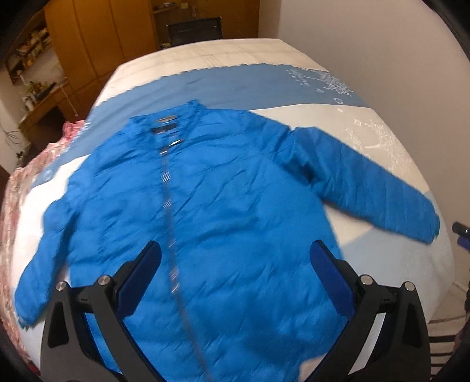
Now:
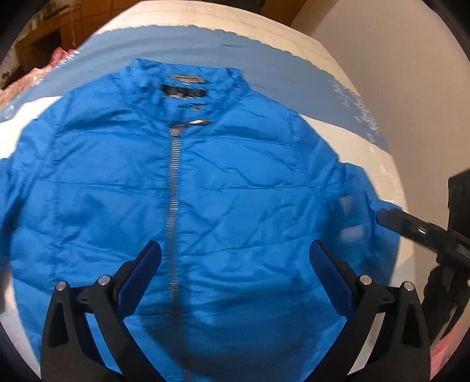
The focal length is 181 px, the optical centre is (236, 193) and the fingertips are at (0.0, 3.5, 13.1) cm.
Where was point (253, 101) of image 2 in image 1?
[209, 116]
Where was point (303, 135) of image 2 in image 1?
[250, 123]
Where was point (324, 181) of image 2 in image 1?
[274, 146]
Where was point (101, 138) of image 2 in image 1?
[122, 169]
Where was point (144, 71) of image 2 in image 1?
[137, 123]
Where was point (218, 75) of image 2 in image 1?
[184, 109]
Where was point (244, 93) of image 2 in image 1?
[202, 113]
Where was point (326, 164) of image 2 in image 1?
[274, 135]
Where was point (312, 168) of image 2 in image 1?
[261, 141]
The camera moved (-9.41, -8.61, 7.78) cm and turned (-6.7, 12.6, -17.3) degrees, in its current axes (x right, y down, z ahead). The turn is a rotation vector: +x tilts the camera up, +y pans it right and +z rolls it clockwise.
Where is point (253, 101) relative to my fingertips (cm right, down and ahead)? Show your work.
Match in image 1: (209, 116)
Lens distortion: small
With the camera's turn undone = (209, 116) rotated by (6.7, -12.6, 17.3) degrees = (195, 74)
Shift in x = 195 - 253 = -58 px
Pixels from centre = 195 - 236 = -41 px
Depth = (focal length * move right - pixels from centre * move ahead) / shift = (181 * (-9.41) - (-41) * 7.78) / (-58) = (-1703.21 - (-318.98)) / (-58) = -1384.23 / (-58) = 23.9 cm
Right of the camera ≈ 2.5 cm
Down from the camera ≈ -13.4 cm
From the fingertips = (right, down, depth) - fingertips = (2.5, -13.4, 23.9) - (0.0, 3.5, 13.1) = (2.5, -16.9, 10.8) cm
Between the fingers? no
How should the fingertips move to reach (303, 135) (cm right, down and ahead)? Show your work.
Match in image 1: (250, 123)
Lens distortion: small
With the camera's turn undone = (250, 123) rotated by (6.7, -12.6, 17.3) degrees = (235, 100)
Shift in x = 235 - 303 = -68 px
Pixels from centre = 235 - 236 = -1 px
Depth = (focal length * move right - pixels from centre * move ahead) / shift = (181 * (-9.41) - (-1) * 7.78) / (-68) = (-1703.21 - (-7.78)) / (-68) = -1695.43 / (-68) = 24.9 cm
Right of the camera ≈ 10.1 cm
Down from the camera ≈ -8.8 cm
From the fingertips = (right, down, depth) - fingertips = (10.1, -8.8, 24.9) - (0.0, 3.5, 13.1) = (10.1, -12.3, 11.8) cm
Between the fingers? no
